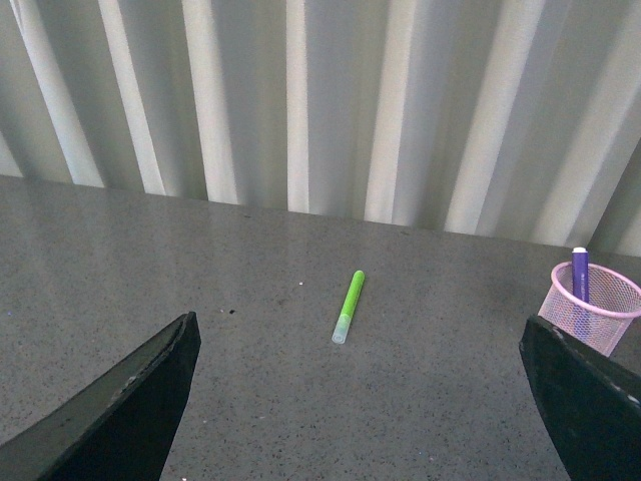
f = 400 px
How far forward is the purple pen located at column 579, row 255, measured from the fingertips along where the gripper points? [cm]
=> 29.8
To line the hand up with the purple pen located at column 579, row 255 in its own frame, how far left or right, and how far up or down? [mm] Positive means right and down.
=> 279, 159
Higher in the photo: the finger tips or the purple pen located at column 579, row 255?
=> the purple pen located at column 579, row 255
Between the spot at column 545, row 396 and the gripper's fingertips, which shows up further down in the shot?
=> the spot at column 545, row 396
